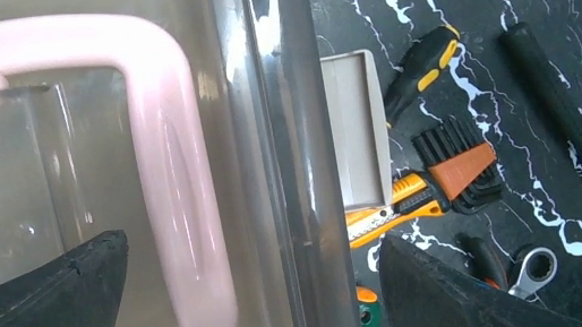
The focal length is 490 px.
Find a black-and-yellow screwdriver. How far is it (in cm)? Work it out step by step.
Pixel: (428, 56)
Edge pixels: (402, 60), (429, 84)
Apparent span = sqrt((429 - 402)^2 + (84 - 60)^2) = 36 px
True span ≈ 2.7 cm
Distance = focal length * true span / apparent span = 490 * 2.7 / 36 = 36.8 cm
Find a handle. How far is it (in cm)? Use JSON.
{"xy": [529, 58], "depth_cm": 37.3}
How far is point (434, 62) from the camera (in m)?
0.35
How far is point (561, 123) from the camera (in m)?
0.39
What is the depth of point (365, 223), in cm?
36.7
